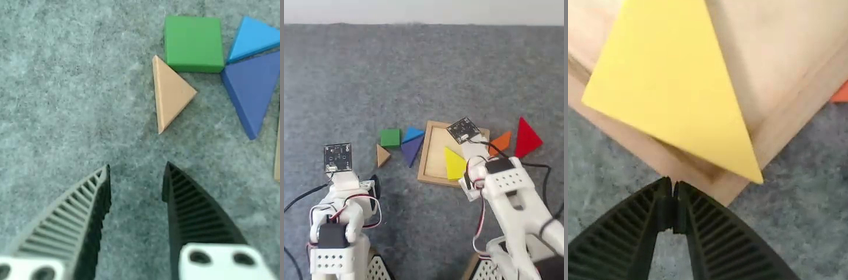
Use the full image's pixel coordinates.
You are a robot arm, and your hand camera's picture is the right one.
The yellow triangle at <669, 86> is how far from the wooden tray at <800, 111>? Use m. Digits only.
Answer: 0.049
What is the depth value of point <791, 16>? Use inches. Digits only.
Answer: 4.7
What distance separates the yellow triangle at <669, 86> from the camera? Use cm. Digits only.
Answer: 10.7
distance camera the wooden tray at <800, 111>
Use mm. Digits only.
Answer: 121
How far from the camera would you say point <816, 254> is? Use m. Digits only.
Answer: 0.150
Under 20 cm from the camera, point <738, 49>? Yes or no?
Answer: yes
